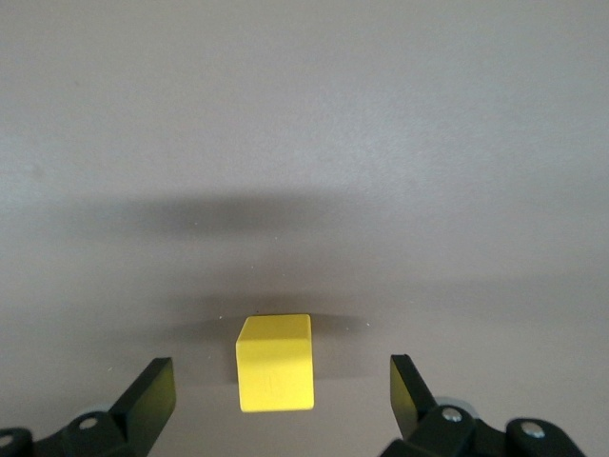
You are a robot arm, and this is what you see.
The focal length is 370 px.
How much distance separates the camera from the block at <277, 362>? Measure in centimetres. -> 25.1cm.
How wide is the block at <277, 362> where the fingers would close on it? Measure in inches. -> 2.0in.
